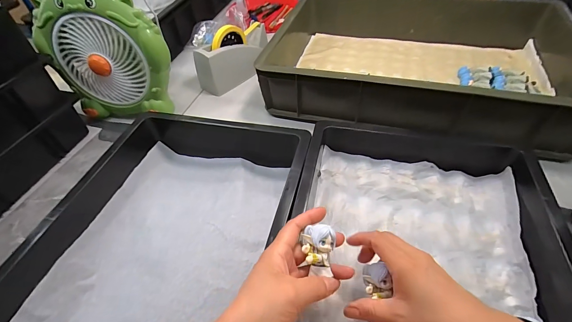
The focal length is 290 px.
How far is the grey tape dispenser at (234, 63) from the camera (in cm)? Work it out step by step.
Edges: (193, 50), (261, 50)
Real size ≈ 16.8 cm
Size in the image = 261 − 193 = 68 px
Distance = focal length × real size / size in the image = 290 × 16.8 / 68 = 71.6 cm
